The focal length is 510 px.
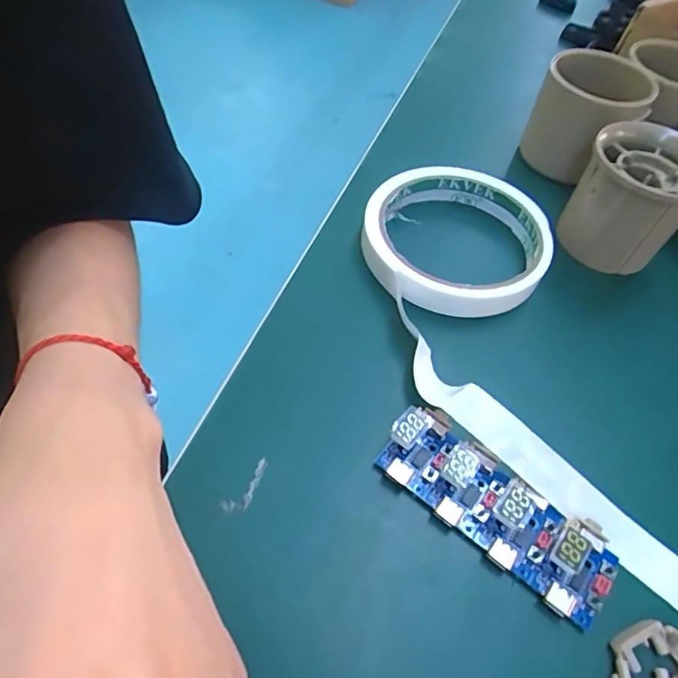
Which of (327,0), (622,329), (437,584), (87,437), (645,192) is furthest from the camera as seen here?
(327,0)

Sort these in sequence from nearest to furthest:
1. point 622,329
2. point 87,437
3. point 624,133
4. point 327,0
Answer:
1. point 87,437
2. point 624,133
3. point 622,329
4. point 327,0

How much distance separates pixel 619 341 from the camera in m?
0.288

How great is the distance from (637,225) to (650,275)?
0.142 ft

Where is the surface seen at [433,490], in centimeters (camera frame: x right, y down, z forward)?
(3.5, 5.5, 18.7)

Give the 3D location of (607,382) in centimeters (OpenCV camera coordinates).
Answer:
(15.9, 2.6, 30.2)

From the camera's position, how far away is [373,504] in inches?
7.42

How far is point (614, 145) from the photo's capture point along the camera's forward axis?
25.2 cm

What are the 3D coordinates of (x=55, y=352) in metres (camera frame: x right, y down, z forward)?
(-0.095, 0.005, 0.172)

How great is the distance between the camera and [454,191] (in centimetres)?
28.1

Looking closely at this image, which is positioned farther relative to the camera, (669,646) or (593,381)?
(593,381)

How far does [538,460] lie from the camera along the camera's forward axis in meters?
0.182

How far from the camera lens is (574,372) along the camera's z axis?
0.307 metres

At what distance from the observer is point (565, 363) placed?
30.9cm

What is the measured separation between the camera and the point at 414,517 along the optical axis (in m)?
0.188

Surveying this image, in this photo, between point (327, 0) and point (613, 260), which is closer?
point (613, 260)

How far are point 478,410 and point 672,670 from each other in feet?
0.325

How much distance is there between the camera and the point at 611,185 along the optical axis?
0.233m

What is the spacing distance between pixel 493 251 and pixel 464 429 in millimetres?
133

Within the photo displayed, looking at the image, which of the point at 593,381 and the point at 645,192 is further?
the point at 593,381

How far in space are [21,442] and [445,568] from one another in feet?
0.466

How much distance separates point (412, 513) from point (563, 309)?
16.4cm

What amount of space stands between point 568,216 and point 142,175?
8.61 inches
